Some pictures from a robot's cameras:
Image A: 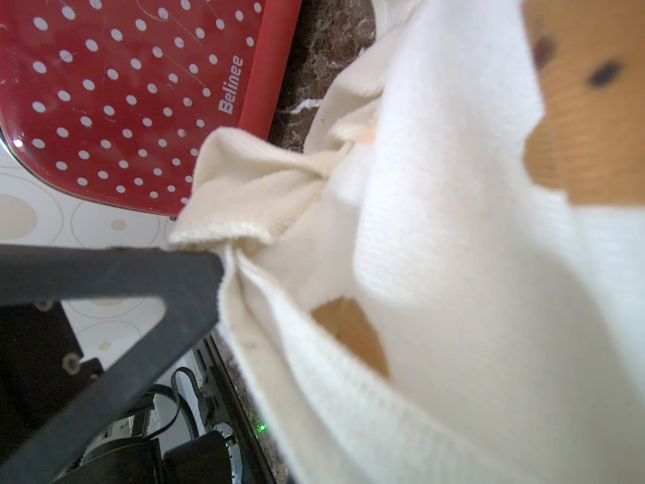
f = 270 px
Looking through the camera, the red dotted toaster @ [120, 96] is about 8.2 inches away.
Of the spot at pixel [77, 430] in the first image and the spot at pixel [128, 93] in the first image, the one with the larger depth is the spot at pixel [128, 93] in the first image.
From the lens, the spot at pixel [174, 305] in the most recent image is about 2.7 inches away.
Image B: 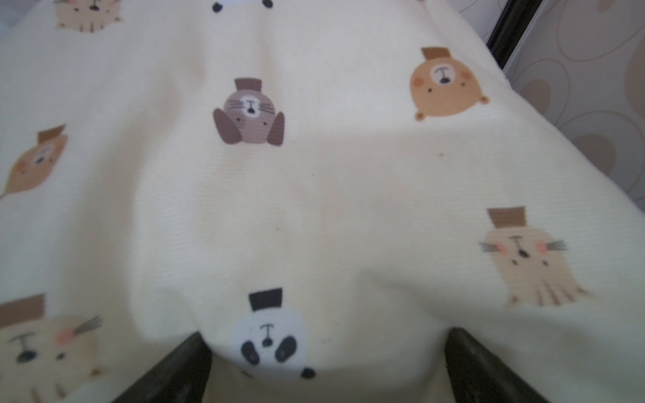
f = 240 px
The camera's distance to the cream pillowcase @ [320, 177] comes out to 3.8 inches.
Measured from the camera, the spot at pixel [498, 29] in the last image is 14.6 inches away.
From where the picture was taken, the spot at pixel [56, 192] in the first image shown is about 14.4 inches away.
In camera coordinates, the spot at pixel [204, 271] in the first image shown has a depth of 2.8 inches.
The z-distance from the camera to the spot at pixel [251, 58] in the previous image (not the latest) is 9.2 inches.
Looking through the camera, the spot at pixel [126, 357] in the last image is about 3.1 inches away.
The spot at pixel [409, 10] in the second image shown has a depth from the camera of 4.8 inches.
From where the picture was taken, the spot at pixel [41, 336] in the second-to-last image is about 3.3 inches away.
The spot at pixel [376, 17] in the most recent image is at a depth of 4.6 inches.
